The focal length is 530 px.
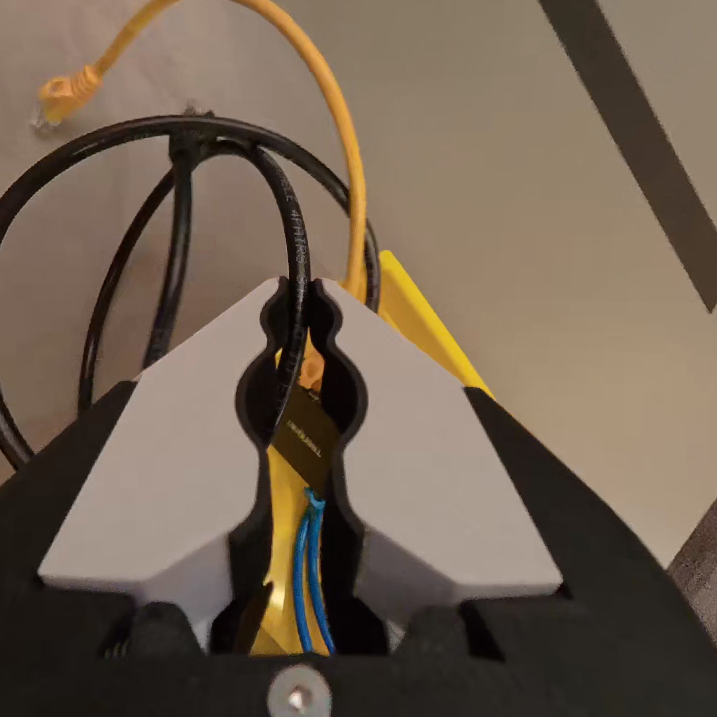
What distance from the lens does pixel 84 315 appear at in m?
0.25

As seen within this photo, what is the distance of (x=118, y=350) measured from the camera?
26.0 centimetres

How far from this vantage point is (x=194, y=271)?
275 mm

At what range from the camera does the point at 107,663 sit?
5.1 centimetres

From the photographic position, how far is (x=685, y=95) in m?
0.43

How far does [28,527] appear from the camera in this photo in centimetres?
6.5

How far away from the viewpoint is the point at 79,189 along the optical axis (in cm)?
24.7

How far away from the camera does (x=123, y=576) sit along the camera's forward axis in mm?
62

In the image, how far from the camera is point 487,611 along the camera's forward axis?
0.07 m
